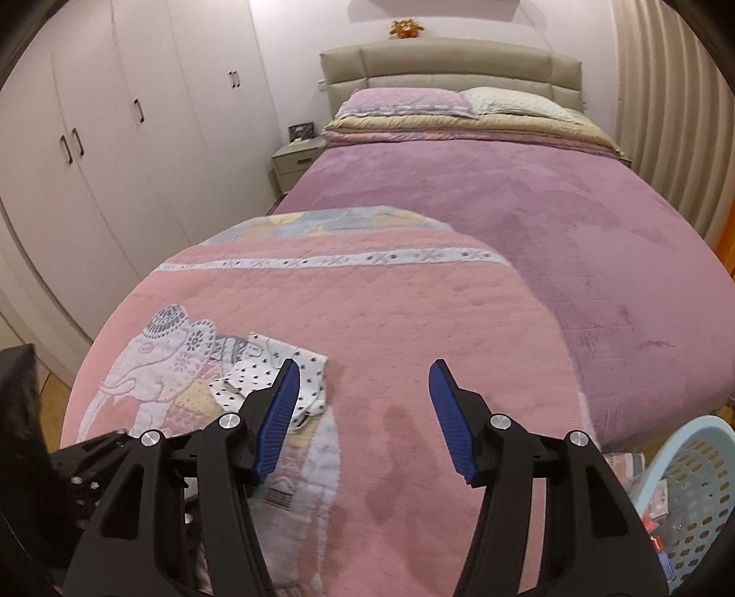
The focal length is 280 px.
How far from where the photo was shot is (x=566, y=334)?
0.399m

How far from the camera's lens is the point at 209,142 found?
1269mm

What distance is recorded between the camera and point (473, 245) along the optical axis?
0.908 ft

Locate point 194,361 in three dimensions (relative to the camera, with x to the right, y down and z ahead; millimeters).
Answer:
(-168, 61, 235)

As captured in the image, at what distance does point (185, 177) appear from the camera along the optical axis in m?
1.142

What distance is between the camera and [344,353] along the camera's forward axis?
0.218 metres

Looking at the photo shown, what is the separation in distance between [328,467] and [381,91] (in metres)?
1.814

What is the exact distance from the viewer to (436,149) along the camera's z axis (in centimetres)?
111.6

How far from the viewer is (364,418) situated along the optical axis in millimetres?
180

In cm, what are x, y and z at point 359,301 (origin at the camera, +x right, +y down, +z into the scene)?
(-0.7, 0.2, 25.1)

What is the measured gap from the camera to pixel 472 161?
971mm

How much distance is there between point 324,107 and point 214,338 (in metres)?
2.280

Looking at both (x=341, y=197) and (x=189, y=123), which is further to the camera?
(x=189, y=123)

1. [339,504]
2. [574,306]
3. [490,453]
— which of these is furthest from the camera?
[574,306]

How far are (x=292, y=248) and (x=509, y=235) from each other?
1.700 feet

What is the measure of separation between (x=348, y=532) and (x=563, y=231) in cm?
76.5

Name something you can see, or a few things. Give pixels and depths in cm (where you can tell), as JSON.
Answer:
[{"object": "light blue perforated basket", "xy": [689, 468]}, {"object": "nightstand", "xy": [294, 160], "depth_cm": 188.6}, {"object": "white dotted cloth", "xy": [271, 367]}]

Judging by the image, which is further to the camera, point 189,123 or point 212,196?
point 212,196
